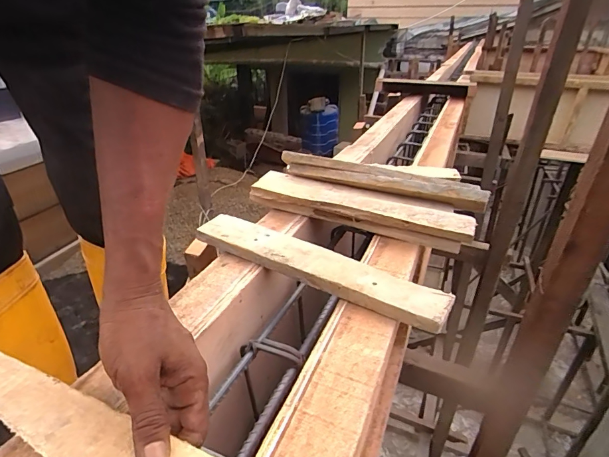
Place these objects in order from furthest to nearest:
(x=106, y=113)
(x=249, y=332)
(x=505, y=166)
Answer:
(x=505, y=166) → (x=249, y=332) → (x=106, y=113)

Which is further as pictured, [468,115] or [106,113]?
[468,115]

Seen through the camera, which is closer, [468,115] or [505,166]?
[505,166]

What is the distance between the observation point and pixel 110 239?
0.915ft

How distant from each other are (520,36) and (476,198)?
124.6cm

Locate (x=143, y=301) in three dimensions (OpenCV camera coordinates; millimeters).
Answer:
(-120, 55, 275)

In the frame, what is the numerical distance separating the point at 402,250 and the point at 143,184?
35.4 cm

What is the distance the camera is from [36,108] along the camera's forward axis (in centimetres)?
38.2

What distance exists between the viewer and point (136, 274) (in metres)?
0.273

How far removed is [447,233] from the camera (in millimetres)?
499

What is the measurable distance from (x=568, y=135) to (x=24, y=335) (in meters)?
2.289

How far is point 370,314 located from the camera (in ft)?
1.324

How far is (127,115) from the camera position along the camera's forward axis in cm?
27.1

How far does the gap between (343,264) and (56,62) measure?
371 millimetres

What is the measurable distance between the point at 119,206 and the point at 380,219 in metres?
0.354

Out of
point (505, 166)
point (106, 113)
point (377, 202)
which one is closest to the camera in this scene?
point (106, 113)

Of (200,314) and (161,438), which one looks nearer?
(161,438)

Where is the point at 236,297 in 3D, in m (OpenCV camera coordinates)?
(-0.079, 0.080, 0.430)

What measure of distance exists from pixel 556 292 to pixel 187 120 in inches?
24.13

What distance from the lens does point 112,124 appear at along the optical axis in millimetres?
275

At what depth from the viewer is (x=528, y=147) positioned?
1.017 m

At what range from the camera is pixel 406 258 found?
0.496 meters

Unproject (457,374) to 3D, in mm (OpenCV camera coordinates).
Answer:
(326, 312, 794)
